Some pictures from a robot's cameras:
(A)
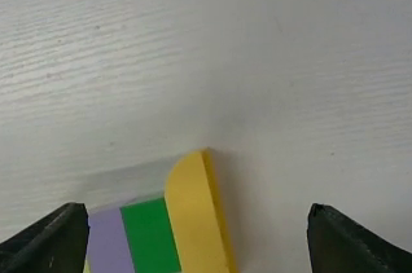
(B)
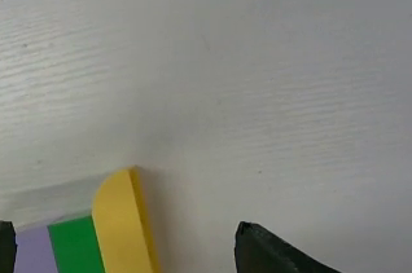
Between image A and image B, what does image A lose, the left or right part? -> right
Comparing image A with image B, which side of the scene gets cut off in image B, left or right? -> left
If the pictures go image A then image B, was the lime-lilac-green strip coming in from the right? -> yes
